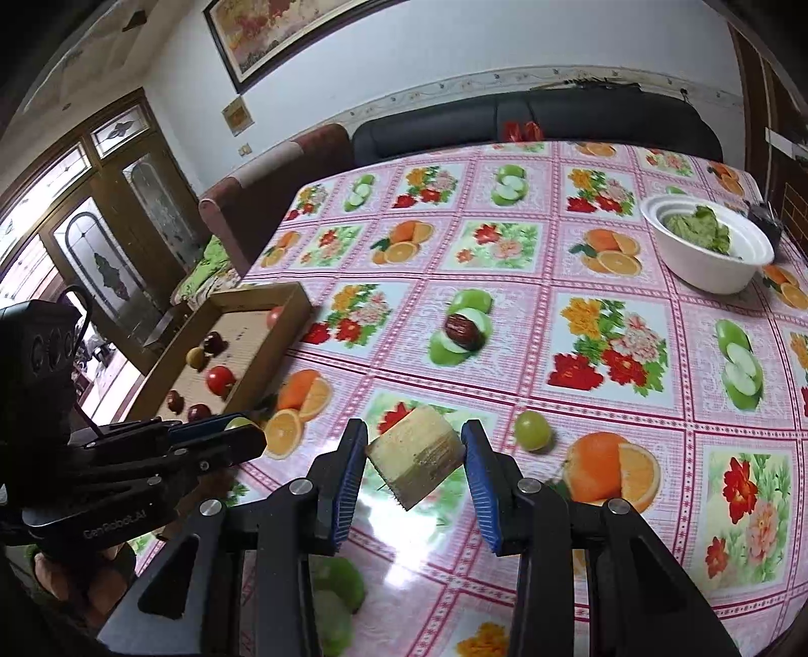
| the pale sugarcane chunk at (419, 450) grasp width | 3.1 centimetres. |
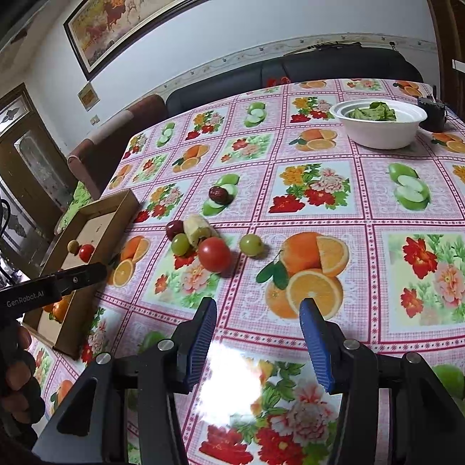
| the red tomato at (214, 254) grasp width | 3.0 centimetres. |
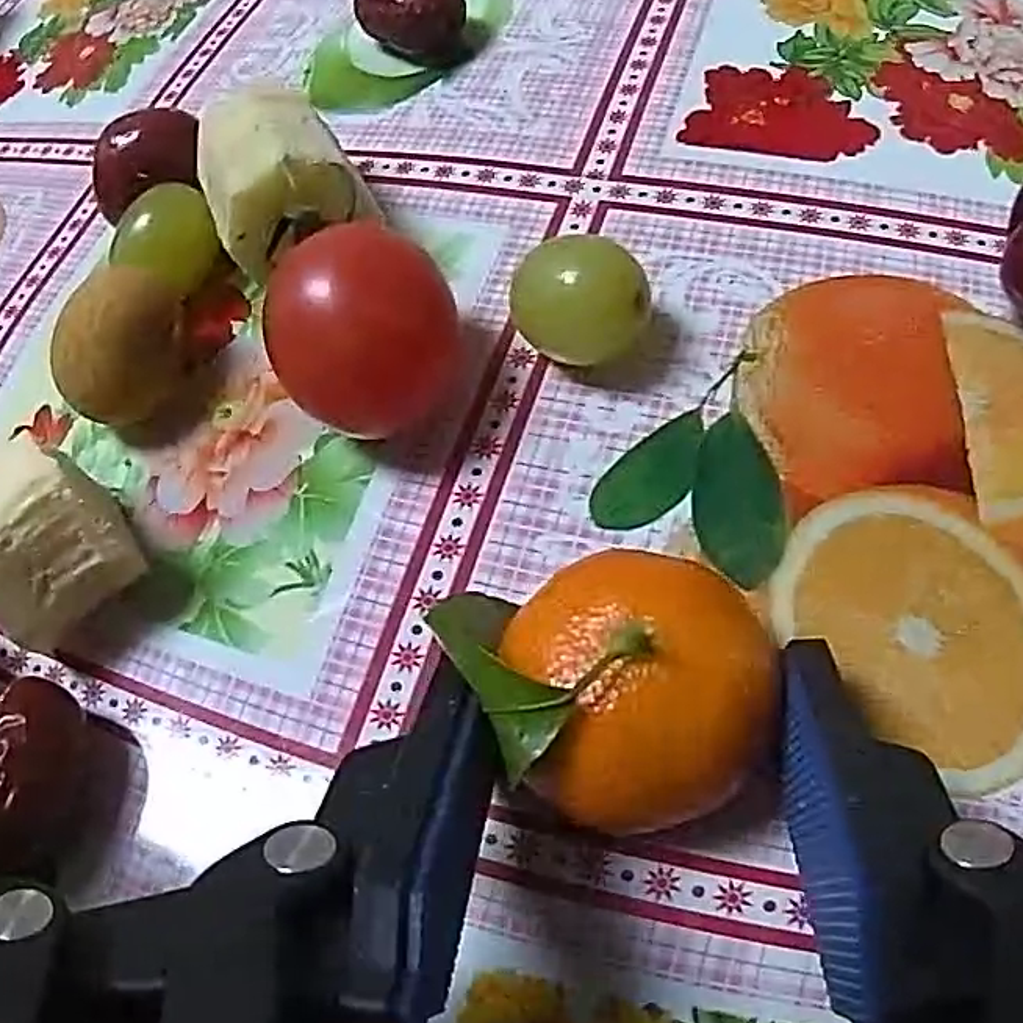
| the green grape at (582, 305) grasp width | 2.2 centimetres. |
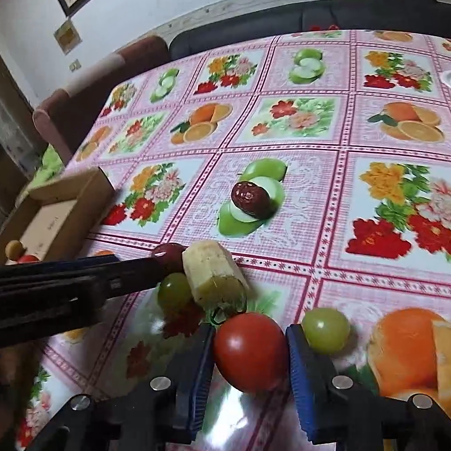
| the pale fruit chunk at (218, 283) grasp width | 2.8 centimetres. |
